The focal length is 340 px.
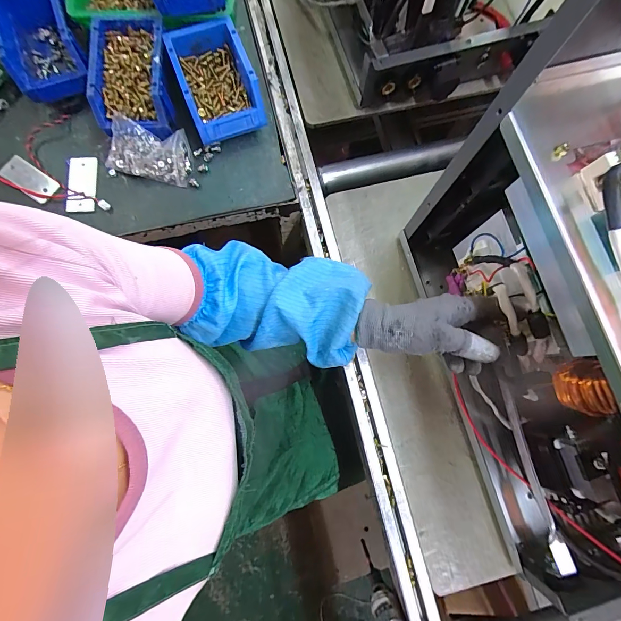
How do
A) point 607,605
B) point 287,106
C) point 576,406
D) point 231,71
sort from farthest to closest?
point 287,106 > point 231,71 > point 607,605 > point 576,406

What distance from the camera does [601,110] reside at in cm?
28.0

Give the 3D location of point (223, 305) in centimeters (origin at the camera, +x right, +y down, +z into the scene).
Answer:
(-9.0, -0.5, 34.7)

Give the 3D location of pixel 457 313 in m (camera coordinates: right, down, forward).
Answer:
(0.147, 0.003, 0.336)

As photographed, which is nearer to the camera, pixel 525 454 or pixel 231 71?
pixel 525 454

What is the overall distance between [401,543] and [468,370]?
0.297 m

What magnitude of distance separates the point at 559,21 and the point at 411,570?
59.5cm

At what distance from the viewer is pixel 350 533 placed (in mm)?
973

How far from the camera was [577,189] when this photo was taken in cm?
26.3

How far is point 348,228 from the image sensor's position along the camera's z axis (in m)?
0.551

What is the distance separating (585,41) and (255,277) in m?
0.328

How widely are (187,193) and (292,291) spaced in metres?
0.292

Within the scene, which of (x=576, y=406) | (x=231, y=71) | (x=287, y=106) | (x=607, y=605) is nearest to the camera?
(x=576, y=406)

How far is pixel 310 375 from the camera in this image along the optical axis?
0.646 m

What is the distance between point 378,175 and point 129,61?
1.399 ft

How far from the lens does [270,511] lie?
1.771 feet

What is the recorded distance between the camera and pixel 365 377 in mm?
507

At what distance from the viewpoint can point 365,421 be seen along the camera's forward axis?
0.493m

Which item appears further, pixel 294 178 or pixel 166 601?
pixel 294 178

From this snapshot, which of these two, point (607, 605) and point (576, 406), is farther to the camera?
point (607, 605)

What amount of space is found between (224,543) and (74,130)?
0.616 metres

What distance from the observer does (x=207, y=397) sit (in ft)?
0.953

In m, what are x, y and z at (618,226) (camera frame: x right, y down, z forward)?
(0.199, -0.054, 0.218)
